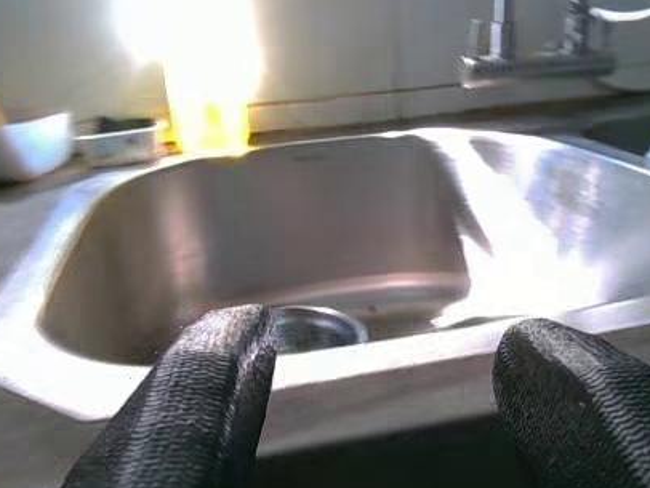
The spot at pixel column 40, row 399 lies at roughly 253 mm from the camera.
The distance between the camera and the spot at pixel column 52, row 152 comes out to 643 mm.
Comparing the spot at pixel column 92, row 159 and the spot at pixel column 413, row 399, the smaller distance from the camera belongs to the spot at pixel column 413, row 399.
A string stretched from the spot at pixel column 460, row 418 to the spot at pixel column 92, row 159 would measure 540 mm.
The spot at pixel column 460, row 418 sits 219 mm from the camera.
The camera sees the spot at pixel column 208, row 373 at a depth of 73 mm.
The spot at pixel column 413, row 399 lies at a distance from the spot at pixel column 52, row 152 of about 528 mm.
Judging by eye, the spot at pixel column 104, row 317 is 499 mm from the camera.
